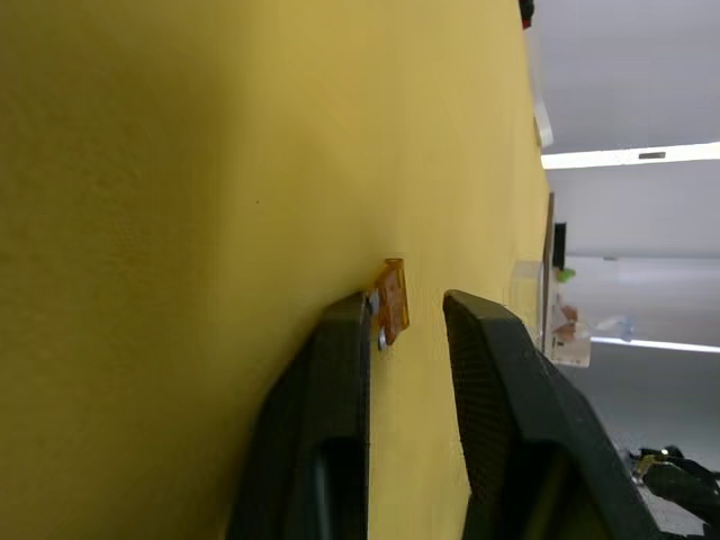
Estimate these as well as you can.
Question: For this photo, is pixel (281, 224) or pixel (92, 204) closer to the camera? Tell me briefly.
Answer: I'd say pixel (92, 204).

Question: For this photo, is pixel (682, 485) or pixel (250, 342) closer to the camera? Tell me briefly.
Answer: I'd say pixel (250, 342).

Question: For this photo, is pixel (212, 297) or pixel (344, 187) closer to the camera? Tell me briefly.
Answer: I'd say pixel (212, 297).

Question: Range to pixel (356, 313)? Answer in millimeters. Tell me briefly.
Answer: About 82 mm from the camera.

Question: How much distance lies between pixel (344, 187) and pixel (281, 224), point to point? Answer in millimeters. Tell me briefly.
Answer: roughly 24 mm

